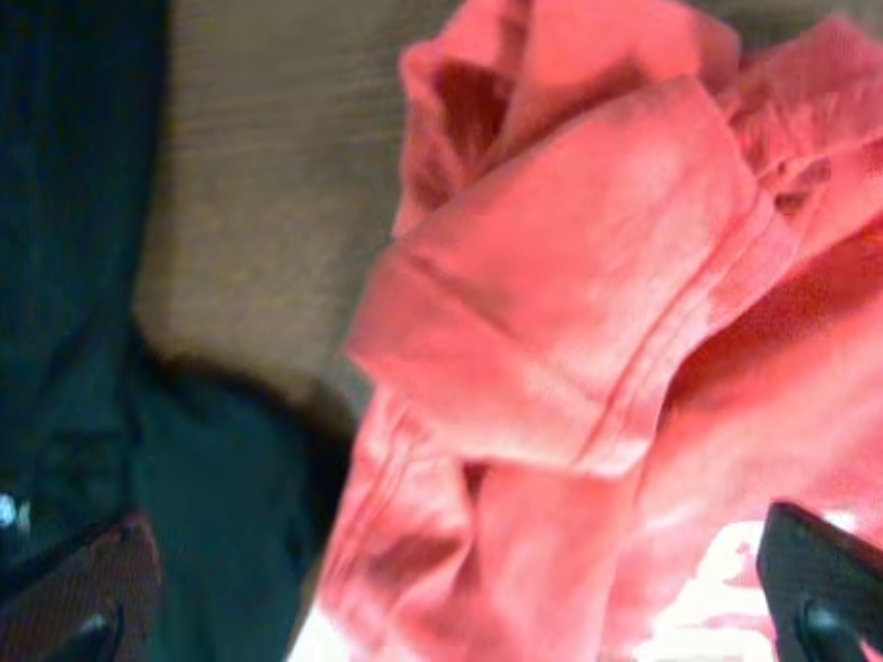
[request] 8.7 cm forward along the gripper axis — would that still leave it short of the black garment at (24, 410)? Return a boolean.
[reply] true
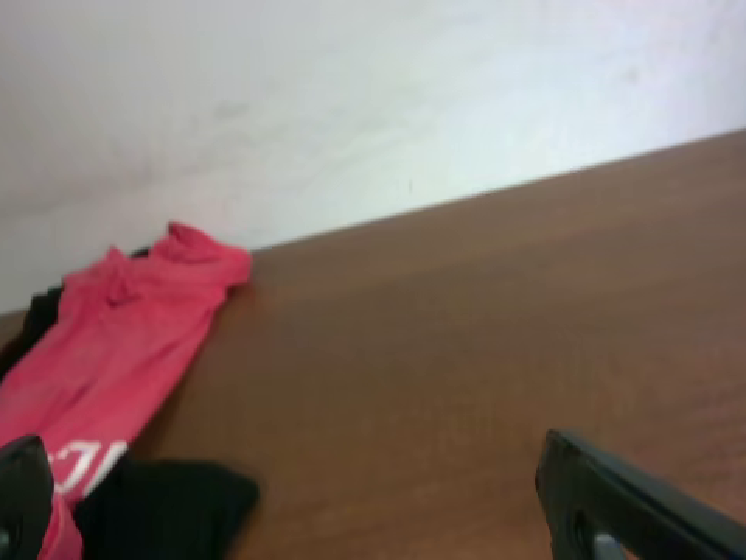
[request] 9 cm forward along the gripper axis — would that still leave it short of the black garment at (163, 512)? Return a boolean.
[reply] true
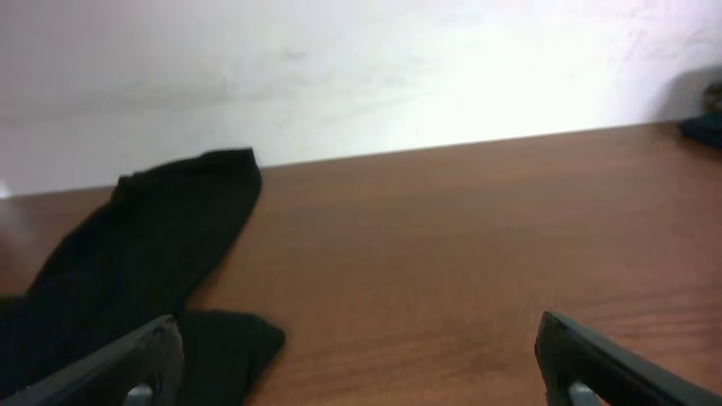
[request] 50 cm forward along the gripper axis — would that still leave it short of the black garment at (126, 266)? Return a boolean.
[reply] false
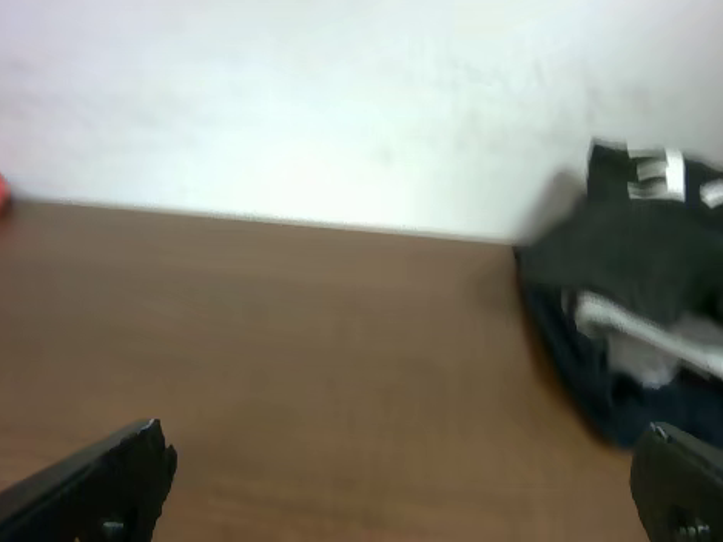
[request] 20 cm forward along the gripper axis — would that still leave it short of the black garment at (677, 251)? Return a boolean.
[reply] true
